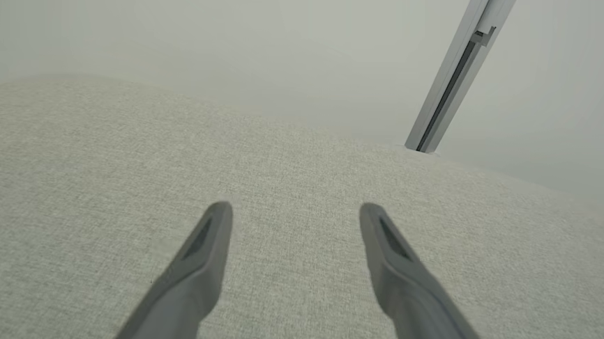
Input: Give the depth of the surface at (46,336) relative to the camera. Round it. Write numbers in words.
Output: Fifteen centimetres
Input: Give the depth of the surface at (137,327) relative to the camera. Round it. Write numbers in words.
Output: Six centimetres
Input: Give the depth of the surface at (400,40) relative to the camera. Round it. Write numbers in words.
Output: Sixty-three centimetres
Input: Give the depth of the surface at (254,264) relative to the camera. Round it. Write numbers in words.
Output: Twenty-one centimetres
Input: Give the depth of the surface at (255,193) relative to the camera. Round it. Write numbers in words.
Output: Twenty-seven centimetres
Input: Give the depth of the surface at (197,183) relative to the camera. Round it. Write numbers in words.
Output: Twenty-seven centimetres
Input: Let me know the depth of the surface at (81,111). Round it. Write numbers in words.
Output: Thirty-four centimetres
